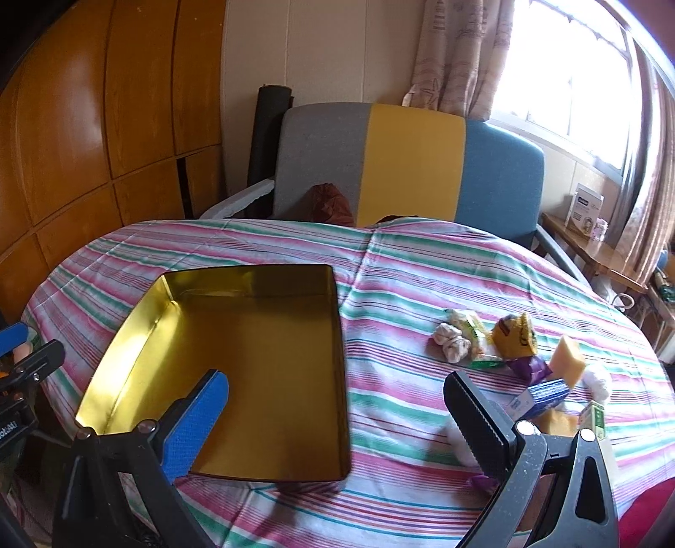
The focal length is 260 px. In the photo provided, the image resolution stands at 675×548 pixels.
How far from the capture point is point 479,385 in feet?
0.870

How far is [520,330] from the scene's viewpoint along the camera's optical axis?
0.270 metres

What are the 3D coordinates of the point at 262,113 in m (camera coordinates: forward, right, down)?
(0.964, -0.342, -0.852)

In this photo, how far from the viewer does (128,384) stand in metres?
0.231

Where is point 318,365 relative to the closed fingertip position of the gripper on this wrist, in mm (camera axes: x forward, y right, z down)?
(155, -20, 43)

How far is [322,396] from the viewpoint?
25.1 cm

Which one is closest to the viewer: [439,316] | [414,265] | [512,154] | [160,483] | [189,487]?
[160,483]

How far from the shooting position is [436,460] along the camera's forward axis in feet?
0.636

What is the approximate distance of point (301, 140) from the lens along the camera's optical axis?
3.057 feet

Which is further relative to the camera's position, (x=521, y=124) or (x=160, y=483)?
(x=521, y=124)

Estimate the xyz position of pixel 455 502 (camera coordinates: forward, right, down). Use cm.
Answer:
(15.6, 10.7, 18.6)

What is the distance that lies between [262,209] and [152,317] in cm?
89.1

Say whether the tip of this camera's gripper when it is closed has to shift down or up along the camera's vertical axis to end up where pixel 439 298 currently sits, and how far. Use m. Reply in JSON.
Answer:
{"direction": "up", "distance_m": 0.030}

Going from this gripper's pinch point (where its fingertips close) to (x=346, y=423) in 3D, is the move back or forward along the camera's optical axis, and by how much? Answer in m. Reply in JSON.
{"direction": "forward", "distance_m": 0.054}

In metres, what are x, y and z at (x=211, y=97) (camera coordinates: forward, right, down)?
(1.000, -0.684, -1.093)

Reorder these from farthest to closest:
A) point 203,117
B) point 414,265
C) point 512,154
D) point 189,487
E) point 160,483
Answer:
point 203,117 → point 512,154 → point 414,265 → point 189,487 → point 160,483

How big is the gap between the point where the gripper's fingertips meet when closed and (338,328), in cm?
14.0

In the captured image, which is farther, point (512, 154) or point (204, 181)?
point (204, 181)

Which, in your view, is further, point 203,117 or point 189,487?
point 203,117

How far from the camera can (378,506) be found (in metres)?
0.159

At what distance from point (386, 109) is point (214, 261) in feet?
2.819

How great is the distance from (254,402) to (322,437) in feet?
0.260

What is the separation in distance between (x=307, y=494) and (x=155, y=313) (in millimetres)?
318

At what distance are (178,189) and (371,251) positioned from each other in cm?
109.2

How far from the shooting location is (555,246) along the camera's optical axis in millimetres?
687

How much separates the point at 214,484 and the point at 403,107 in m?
1.160

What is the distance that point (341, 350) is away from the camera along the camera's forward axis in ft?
0.788
